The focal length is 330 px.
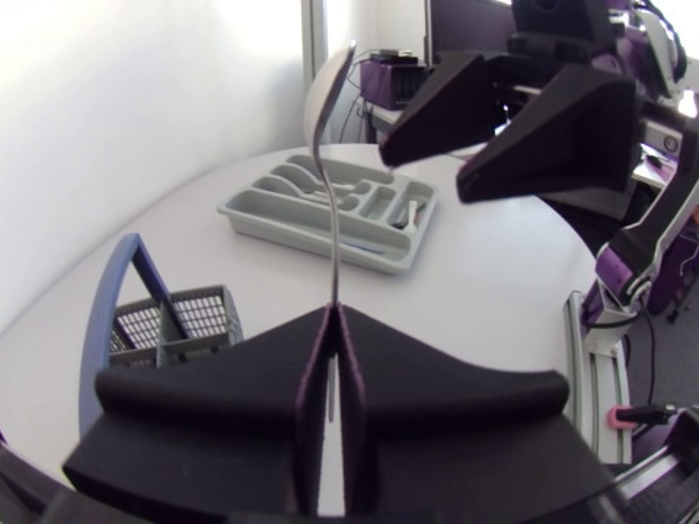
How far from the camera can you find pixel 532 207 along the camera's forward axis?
0.677 metres

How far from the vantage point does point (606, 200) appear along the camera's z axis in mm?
1749

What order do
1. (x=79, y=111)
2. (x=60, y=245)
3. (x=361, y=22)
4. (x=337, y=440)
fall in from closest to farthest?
(x=337, y=440), (x=79, y=111), (x=60, y=245), (x=361, y=22)

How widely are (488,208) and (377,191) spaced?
251 millimetres

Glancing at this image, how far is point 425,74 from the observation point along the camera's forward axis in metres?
1.201

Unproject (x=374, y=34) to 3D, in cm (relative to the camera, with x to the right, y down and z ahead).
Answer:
(18.3, -146.3, 176.2)

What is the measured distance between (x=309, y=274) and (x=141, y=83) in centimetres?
58.4

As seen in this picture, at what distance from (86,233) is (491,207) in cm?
88.7

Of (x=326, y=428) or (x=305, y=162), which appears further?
(x=305, y=162)

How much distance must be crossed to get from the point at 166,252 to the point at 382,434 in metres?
0.625

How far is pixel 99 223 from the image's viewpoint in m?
0.568

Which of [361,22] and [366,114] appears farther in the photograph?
[361,22]

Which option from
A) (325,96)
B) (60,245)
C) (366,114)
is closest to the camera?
(325,96)

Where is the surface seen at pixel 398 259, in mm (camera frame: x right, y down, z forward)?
(79, -3, 531)

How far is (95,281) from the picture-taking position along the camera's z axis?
0.487 meters

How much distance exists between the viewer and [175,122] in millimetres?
694

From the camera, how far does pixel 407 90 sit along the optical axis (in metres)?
1.222

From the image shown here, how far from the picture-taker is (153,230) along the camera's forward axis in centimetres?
61.1

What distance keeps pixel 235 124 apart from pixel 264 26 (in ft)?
1.196

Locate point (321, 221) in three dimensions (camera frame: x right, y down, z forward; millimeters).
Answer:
(-51, -72, 591)

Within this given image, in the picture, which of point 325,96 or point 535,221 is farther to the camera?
point 535,221

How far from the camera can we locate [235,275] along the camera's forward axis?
51.1 cm

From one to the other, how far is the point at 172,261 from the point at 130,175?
278mm
